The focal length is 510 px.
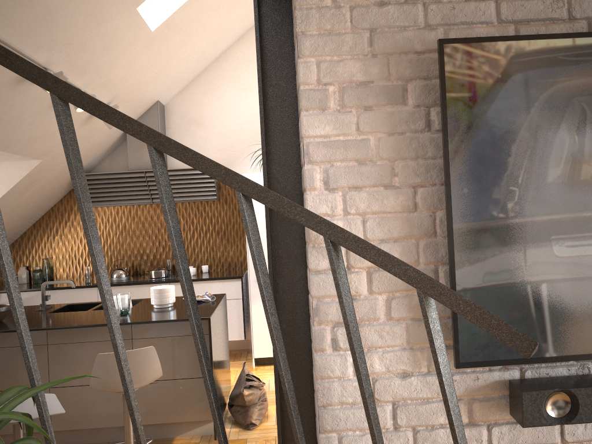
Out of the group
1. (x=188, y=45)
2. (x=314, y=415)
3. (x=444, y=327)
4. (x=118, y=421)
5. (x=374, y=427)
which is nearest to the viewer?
(x=374, y=427)

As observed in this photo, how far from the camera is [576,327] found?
1.31 meters

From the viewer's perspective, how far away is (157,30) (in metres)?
4.39

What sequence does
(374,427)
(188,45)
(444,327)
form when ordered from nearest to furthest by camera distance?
1. (374,427)
2. (444,327)
3. (188,45)

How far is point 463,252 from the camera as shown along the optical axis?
1299mm

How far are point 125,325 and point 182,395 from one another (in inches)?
29.2

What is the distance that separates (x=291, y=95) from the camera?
153 centimetres

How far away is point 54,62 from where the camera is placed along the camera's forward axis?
3611 millimetres

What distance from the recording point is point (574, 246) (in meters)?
1.31

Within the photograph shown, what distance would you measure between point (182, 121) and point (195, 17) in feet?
5.21

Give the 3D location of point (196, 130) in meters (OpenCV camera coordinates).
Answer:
(-1.18, -0.82, 6.07)

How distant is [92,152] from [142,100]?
2.64ft

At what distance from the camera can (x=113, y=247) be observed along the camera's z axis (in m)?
6.01

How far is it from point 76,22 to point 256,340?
3.38 metres

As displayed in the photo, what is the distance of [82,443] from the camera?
3.68 m

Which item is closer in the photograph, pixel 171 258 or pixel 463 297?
pixel 463 297

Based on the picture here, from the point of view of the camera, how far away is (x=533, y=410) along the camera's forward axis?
1286 millimetres

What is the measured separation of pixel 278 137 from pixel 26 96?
294 cm

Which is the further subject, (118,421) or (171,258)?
(171,258)

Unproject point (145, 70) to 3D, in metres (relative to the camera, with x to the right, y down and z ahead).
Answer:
(-1.43, -1.23, 4.86)

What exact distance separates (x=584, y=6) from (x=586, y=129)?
0.37m

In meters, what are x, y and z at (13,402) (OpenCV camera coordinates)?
(-0.58, 0.42, 1.05)

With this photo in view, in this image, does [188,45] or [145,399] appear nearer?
[145,399]
